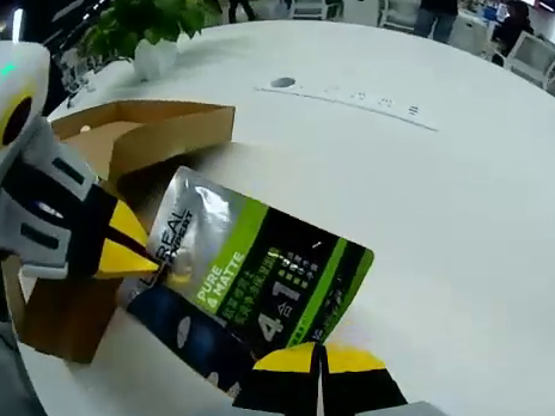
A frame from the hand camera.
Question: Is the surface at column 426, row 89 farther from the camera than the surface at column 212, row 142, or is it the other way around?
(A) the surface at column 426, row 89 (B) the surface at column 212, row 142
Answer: A

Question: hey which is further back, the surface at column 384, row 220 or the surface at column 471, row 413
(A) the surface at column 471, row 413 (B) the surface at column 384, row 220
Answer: B

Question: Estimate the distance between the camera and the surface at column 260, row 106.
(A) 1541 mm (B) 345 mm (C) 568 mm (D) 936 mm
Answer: B

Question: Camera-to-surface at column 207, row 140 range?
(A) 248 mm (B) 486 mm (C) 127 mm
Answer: A

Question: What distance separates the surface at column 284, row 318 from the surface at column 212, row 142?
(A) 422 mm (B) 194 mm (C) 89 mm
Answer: B

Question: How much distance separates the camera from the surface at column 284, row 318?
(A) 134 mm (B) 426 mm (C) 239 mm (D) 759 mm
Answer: A

